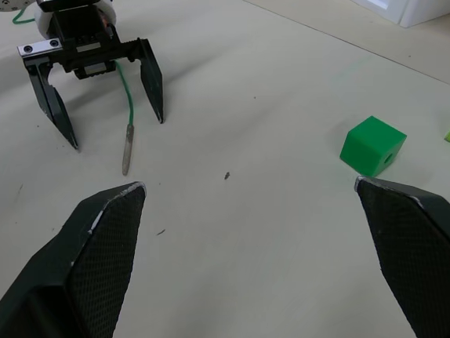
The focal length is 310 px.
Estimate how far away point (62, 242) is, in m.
0.062
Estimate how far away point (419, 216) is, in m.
0.069
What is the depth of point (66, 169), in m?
0.251
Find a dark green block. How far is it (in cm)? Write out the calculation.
Position in the image: (372, 145)
Endpoints: (356, 171), (384, 123)
Size in the image = √((384 − 356)² + (171 − 123)²) = 56 px
Real size ≈ 4.1 cm
Depth = focal length × real size / size in the image = 310 × 4.1 / 56 = 22.7 cm
